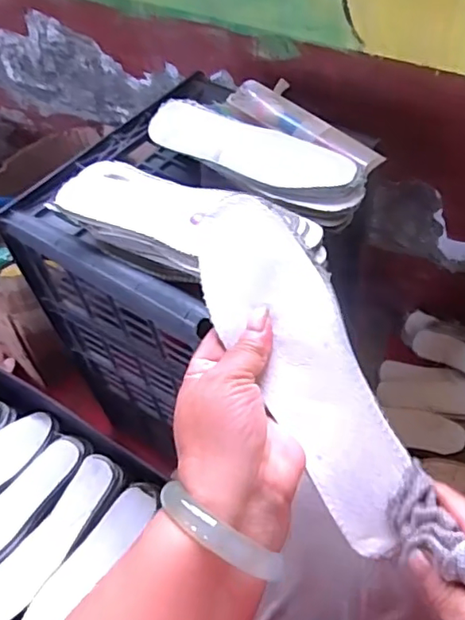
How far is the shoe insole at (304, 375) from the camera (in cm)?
33.3
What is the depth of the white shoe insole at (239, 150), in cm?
57.9
